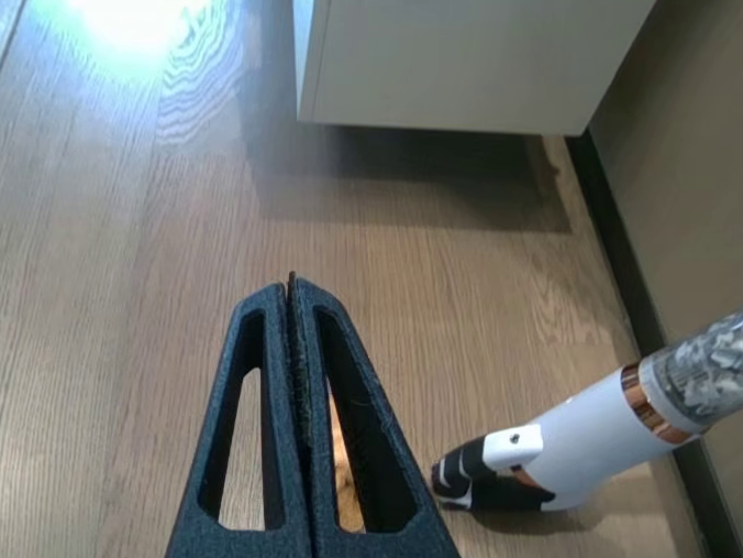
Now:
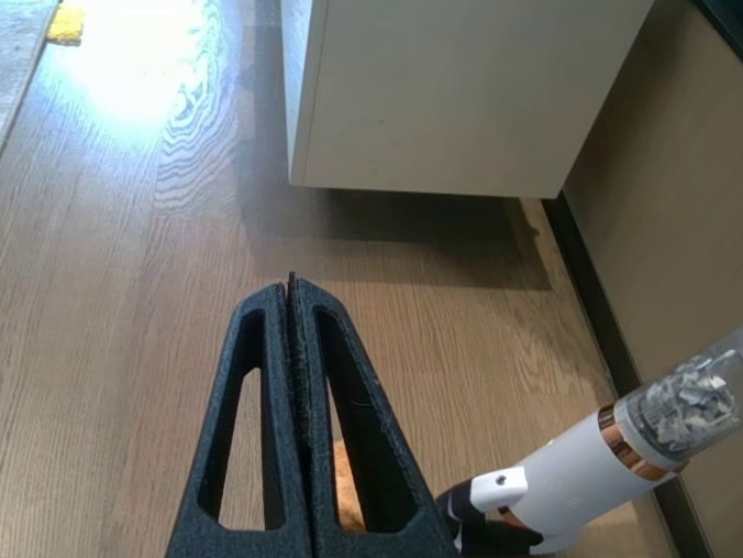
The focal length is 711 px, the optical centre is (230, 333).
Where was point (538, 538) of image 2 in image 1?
[549, 496]
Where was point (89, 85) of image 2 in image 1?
[85, 10]
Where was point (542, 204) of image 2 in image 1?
[565, 141]
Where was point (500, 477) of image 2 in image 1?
[514, 435]
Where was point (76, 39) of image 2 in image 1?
out of view
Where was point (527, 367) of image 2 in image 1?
[543, 315]
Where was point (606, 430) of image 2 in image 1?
[629, 391]
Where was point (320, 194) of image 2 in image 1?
[330, 130]
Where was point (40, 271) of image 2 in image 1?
[36, 213]
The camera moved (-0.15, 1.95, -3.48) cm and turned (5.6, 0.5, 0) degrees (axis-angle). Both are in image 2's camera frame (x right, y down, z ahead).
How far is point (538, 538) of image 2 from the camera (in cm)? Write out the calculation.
Match in image 1: (549, 496)
Lens distortion: small
Corrected for the turn = (549, 496) rotated by (-5.6, -0.5, 0) degrees = (550, 570)
Parallax in y = 570 - 538 = 32 px
Pixels from centre = 570 - 333 = 237 px
Depth = (focal length × move down - pixels from centre × move ahead) / parallax = (711 × 1.95 - 237 × (-3.48)) / 32 = (1386.45 - (-824.76)) / 32 = 2211.21 / 32 = 69.1 cm
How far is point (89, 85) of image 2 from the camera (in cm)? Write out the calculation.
Match in image 1: (85, 10)
Lens distortion: small
Corrected for the turn = (85, 10) rotated by (-5.6, -0.5, 0) degrees = (84, 90)
Parallax in x = 84 - 89 = -5 px, too small to triangulate
Estimated depth ≈ 130.5 cm
